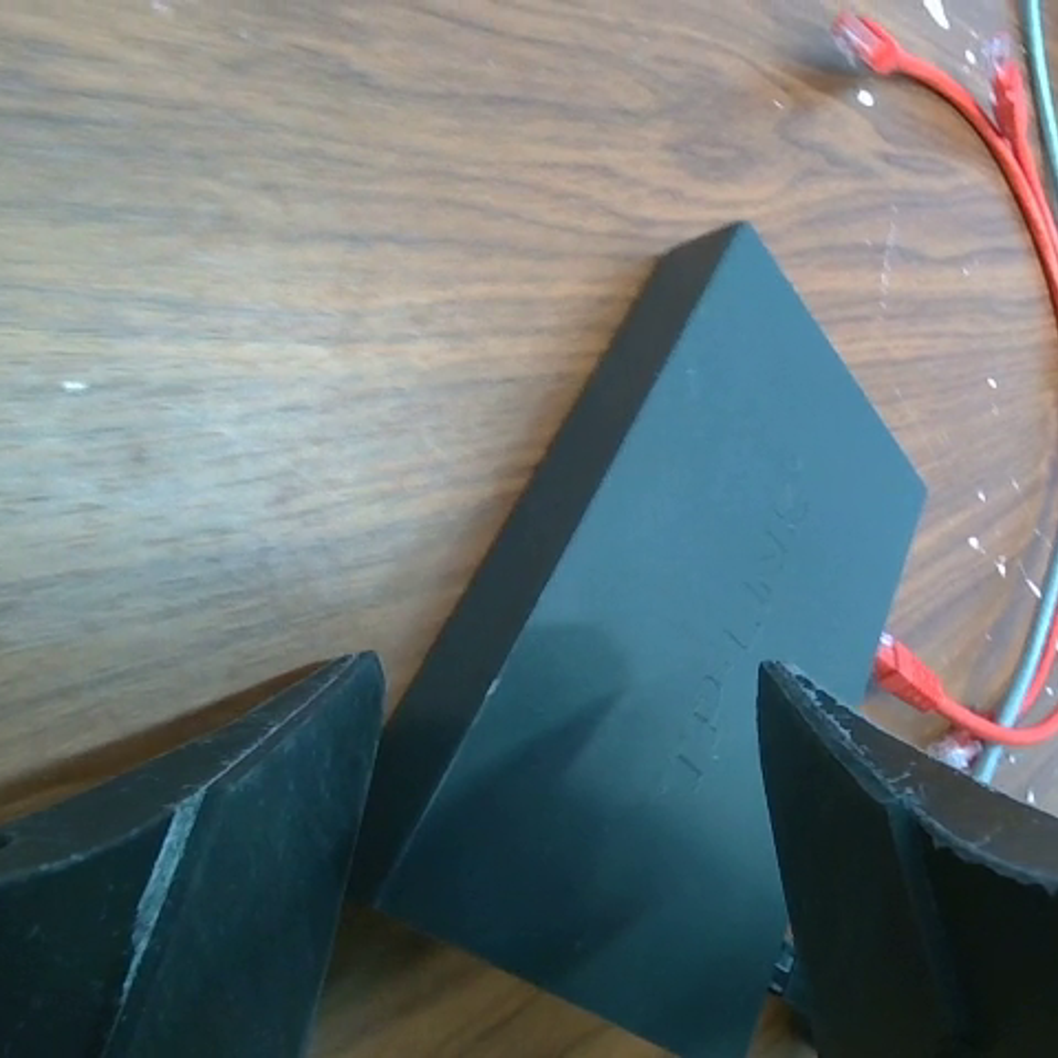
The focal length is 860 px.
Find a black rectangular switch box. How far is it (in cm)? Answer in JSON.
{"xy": [715, 519], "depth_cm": 17.9}
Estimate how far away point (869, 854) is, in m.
0.090
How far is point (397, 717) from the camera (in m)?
0.155
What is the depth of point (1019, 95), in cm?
32.6
